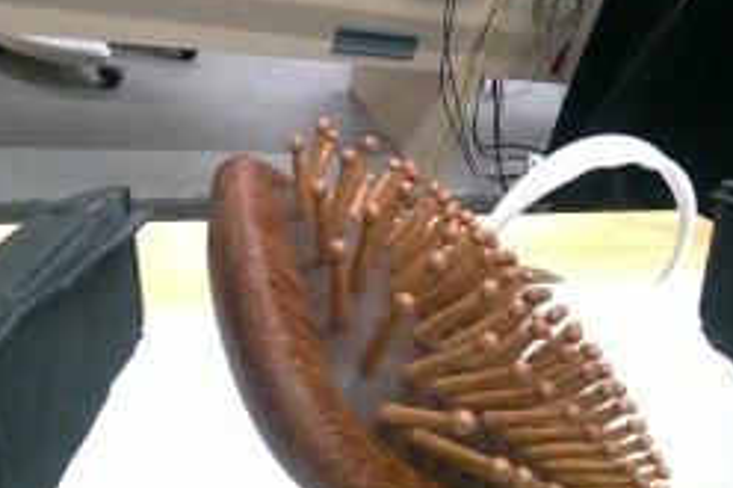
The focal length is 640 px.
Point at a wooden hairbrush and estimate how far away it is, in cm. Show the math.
Location: (438, 403)
Edges: (303, 487), (528, 273)
Size in the image = √((528 − 303)² + (487 − 273)²) = 311 px
Actual size ≈ 4.1 cm
Distance = focal length × actual size ÷ size in the image = 640 × 4.1 ÷ 311 = 8.4 cm
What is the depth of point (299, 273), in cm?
9.2
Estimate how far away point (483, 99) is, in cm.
172.8
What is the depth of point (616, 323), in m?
0.378
